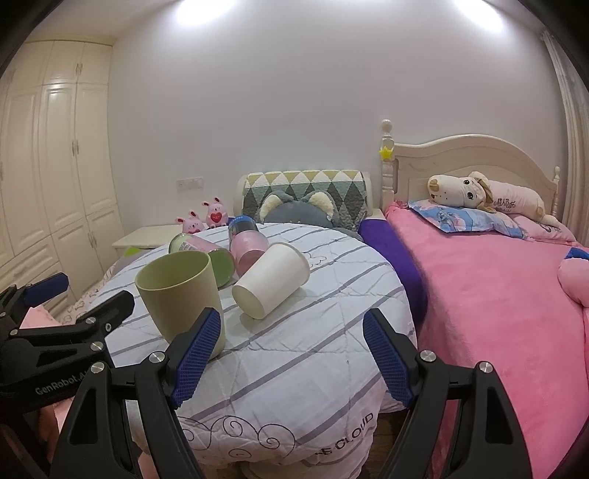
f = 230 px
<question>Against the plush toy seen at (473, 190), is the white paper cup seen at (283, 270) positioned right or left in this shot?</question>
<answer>left</answer>
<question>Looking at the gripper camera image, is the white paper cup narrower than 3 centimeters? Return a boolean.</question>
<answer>false</answer>
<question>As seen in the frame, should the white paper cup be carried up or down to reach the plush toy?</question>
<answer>up</answer>
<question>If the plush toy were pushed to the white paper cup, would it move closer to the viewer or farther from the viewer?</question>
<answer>closer</answer>
